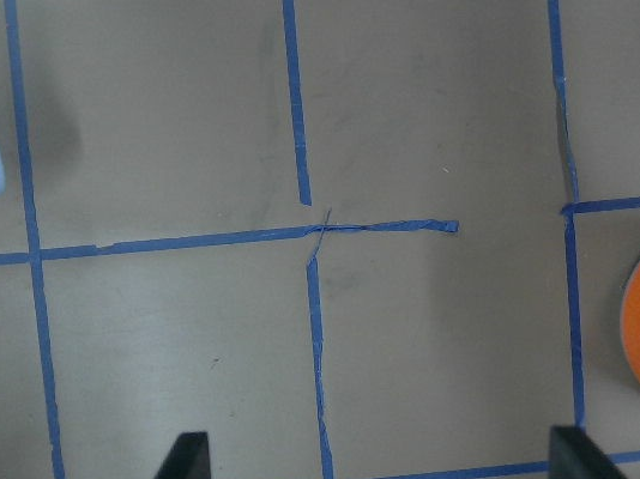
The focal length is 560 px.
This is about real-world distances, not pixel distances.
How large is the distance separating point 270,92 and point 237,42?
0.052 m

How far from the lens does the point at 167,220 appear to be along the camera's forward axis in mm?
501

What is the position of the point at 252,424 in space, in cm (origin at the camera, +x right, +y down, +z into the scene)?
(-6.2, 16.9, 50.9)

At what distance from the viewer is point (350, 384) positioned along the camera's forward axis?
508mm

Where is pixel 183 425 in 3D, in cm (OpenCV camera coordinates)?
(-12.4, 17.0, 50.9)

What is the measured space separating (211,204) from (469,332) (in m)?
0.261

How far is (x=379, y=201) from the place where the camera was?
1.645 ft

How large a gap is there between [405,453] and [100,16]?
1.571ft

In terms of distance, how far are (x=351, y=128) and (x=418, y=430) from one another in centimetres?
28.3

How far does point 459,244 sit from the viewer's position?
1.652 ft

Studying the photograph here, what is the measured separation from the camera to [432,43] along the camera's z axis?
1.625ft

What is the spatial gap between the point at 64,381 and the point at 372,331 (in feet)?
0.925

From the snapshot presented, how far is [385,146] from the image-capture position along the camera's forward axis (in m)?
0.499

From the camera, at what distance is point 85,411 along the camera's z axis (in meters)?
0.508

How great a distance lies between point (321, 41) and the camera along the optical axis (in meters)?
0.495

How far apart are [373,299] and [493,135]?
18.4 cm

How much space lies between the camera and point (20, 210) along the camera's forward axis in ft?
1.639

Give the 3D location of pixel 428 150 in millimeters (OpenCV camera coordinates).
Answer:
(98, -80, 500)
